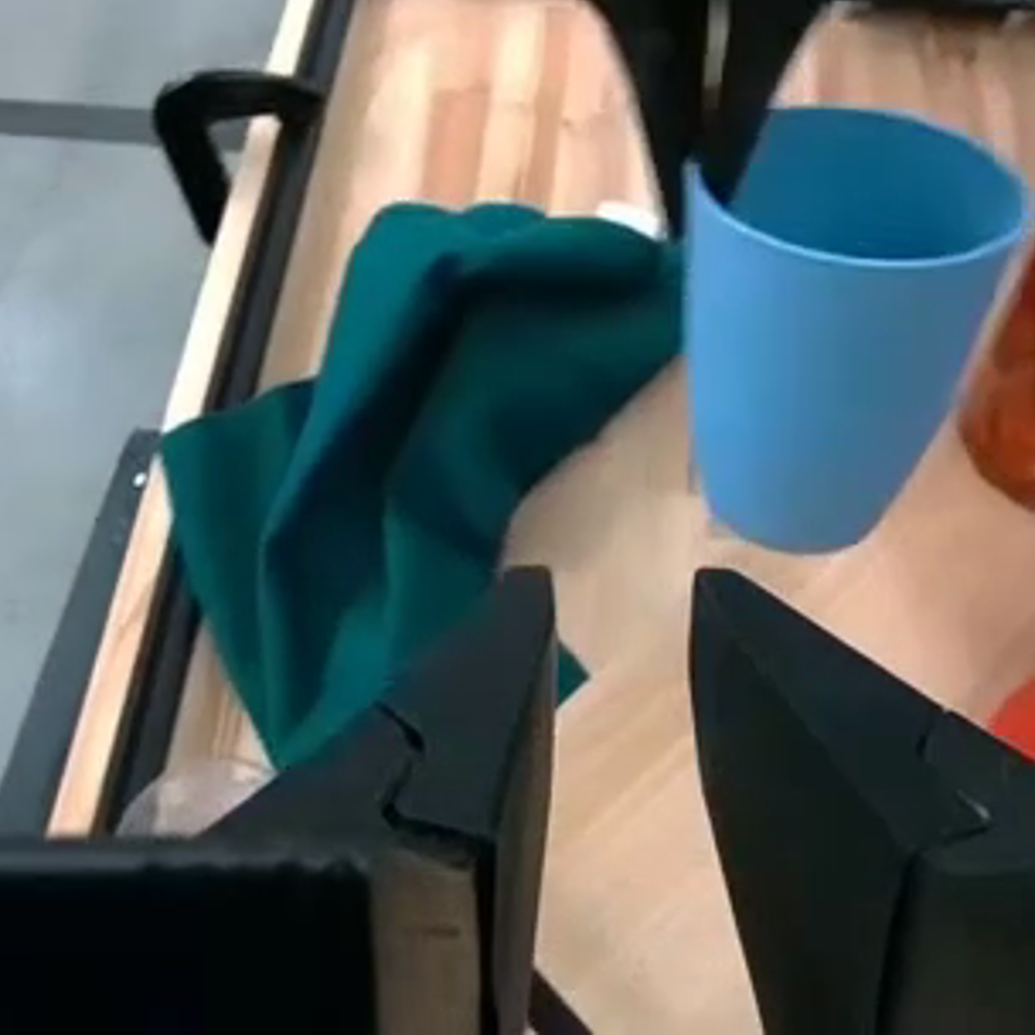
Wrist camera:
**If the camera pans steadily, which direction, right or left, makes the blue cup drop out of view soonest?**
Left.

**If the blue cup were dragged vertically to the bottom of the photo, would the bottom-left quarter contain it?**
No.

